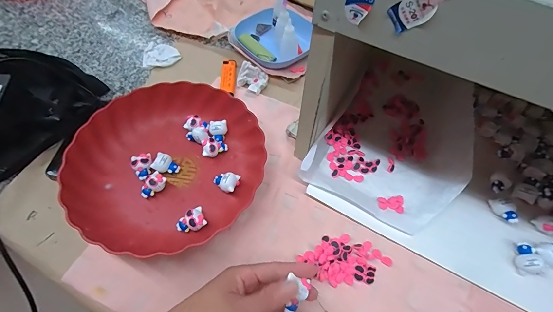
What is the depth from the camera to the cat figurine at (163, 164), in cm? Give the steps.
Edge pixels: (154, 159), (179, 171)
Physical span across the view: about 3.7 cm
Span in the image = sqrt((179 - 154)^2 + (171 - 159)^2) = 28 px
Focal length: about 290 px
Distance from the camera = focal length * physical span / span in the image = 290 * 3.7 / 28 = 38.3 cm
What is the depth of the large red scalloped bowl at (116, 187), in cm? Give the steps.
Edge pixels: (58, 173), (263, 173)
Physical span across the view: about 27.6 cm
Span in the image = 263 - 58 = 205 px
Distance from the camera = focal length * physical span / span in the image = 290 * 27.6 / 205 = 39.0 cm
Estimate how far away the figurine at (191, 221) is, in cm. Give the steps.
Edge pixels: (176, 227), (204, 216)
Physical span across the view: about 3.7 cm
Span in the image = sqrt((204 - 176)^2 + (227 - 216)^2) = 30 px
Distance from the camera = focal length * physical span / span in the image = 290 * 3.7 / 30 = 35.8 cm
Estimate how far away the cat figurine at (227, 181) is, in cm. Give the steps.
Edge pixels: (213, 182), (239, 182)
Physical span across the view: about 3.5 cm
Span in the image = 239 - 213 = 26 px
Distance from the camera = focal length * physical span / span in the image = 290 * 3.5 / 26 = 39.0 cm
